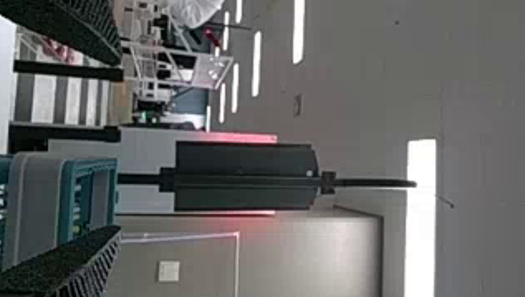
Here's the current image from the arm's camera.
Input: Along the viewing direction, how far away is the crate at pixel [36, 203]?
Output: 0.36 m
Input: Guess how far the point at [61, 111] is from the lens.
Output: 3.54 m
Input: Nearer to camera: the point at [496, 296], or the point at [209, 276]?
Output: The point at [496, 296]
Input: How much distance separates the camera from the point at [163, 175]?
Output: 1.57 m
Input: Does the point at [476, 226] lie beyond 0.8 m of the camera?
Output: Yep
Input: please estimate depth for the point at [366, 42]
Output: 3.02 m
